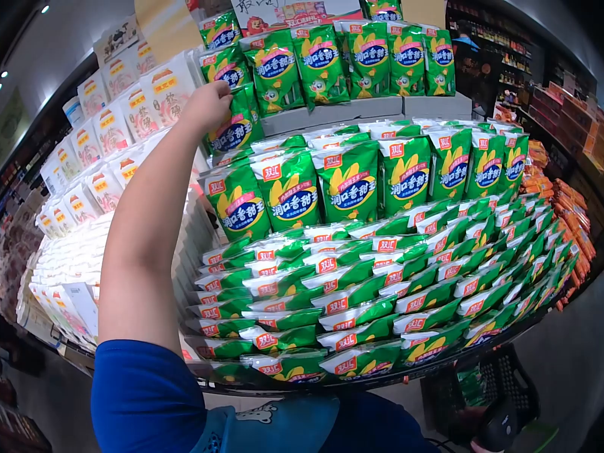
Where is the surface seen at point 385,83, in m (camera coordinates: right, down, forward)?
(0.197, -0.333, 0.443)

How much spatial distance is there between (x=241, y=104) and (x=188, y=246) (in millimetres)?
278

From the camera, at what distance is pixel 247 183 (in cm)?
38.8

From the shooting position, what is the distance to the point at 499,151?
0.334m

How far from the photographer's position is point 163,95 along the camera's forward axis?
1.220 ft

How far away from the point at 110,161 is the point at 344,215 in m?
0.545

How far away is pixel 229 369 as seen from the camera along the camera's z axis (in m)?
0.251

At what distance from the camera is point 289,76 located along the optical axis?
16.63 inches

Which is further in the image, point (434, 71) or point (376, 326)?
point (434, 71)

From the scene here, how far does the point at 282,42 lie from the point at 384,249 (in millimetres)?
458

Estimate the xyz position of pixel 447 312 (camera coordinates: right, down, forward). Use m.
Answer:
(0.199, 0.113, 0.255)

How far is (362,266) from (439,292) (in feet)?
0.402

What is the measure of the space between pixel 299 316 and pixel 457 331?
0.731 feet

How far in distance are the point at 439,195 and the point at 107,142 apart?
0.835 metres

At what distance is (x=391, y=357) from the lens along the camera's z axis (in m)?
0.254

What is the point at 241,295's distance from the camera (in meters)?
0.329

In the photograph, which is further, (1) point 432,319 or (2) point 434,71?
(2) point 434,71

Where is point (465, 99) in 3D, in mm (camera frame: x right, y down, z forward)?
(447, -350, 445)

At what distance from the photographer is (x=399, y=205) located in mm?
409

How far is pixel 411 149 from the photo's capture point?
14.00 inches
